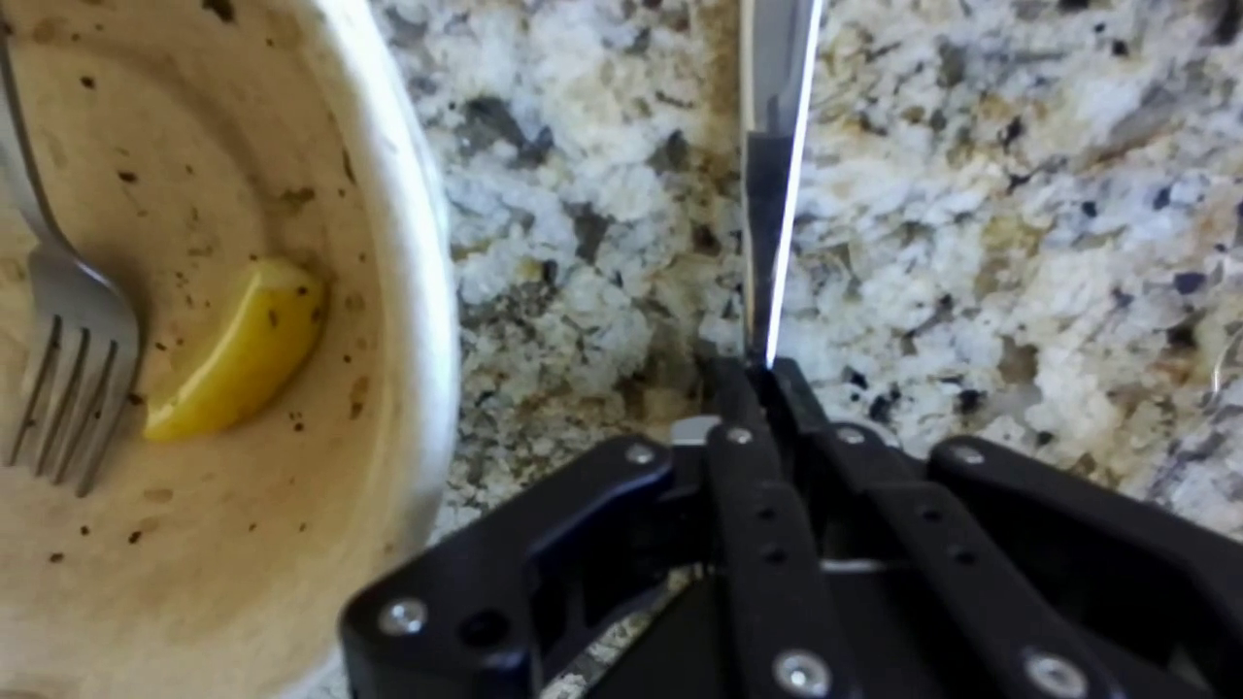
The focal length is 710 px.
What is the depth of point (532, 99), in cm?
15.7
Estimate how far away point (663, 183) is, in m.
0.160
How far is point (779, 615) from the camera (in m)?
0.076
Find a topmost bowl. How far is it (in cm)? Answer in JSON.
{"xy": [230, 149], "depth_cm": 15.5}
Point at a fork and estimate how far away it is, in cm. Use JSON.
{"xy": [88, 336], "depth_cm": 17.3}
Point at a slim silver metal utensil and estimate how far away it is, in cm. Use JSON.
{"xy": [779, 45], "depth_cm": 14.3}
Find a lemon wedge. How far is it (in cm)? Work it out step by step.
Pixel: (221, 386)
Endpoints: (209, 341), (277, 391)
Size in the image = √((277 − 209)² + (391 − 341)²) = 84 px
Actual size ≈ 1.9 cm
Distance = focal length × actual size ÷ size in the image = 710 × 1.9 ÷ 84 = 16.1 cm
